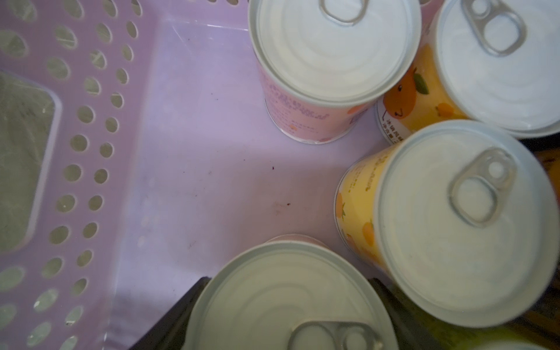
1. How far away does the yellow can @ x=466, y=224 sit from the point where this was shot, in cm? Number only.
8.0
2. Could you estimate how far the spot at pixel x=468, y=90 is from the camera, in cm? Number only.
8.5
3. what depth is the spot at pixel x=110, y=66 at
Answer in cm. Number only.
12.2
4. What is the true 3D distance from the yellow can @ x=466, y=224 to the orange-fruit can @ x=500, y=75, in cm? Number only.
6.3
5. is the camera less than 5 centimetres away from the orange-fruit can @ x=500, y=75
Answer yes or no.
no
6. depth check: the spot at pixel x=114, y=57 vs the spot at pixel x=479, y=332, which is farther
spot at pixel x=114, y=57
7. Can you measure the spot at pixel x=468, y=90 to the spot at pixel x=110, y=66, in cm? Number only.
19.4
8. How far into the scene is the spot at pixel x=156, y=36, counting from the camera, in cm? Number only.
15.0
